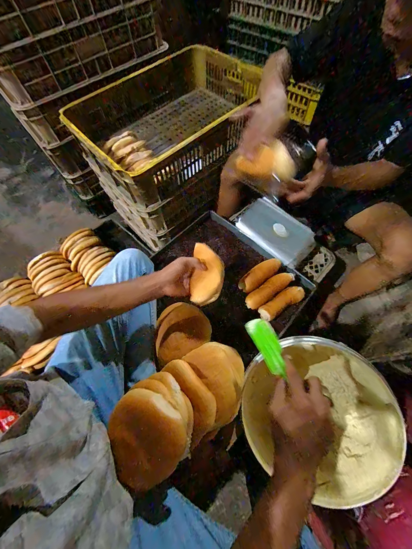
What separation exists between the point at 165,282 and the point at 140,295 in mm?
60

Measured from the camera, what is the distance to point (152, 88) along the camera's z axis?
0.847 meters

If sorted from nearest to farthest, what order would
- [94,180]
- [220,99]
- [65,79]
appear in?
[65,79] → [220,99] → [94,180]

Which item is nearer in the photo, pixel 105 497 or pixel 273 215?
pixel 105 497

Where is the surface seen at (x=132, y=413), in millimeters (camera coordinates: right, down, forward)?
(-119, 225, 366)

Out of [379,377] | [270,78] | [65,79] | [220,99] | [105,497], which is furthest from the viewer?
[220,99]

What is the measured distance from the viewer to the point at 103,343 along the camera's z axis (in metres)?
0.505

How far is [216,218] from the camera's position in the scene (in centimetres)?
78.6

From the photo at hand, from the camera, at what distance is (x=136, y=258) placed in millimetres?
598

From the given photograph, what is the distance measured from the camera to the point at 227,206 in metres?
0.836

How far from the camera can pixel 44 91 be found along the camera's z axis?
731 mm

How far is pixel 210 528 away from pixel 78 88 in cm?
117.6

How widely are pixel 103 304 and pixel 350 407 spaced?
1.844 ft

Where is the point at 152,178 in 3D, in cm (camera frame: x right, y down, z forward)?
(-15.0, -26.9, 63.2)

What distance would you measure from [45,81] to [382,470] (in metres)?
1.316

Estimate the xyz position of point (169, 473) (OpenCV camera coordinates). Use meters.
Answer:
(-0.059, 0.318, 0.360)

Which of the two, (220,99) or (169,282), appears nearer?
(169,282)

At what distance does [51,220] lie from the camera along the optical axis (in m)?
1.246

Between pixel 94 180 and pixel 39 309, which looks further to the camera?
pixel 94 180

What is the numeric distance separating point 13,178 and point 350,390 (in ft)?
6.169

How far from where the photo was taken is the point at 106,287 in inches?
18.10

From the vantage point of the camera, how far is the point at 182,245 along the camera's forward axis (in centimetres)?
79.4

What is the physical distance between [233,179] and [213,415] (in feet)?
2.223
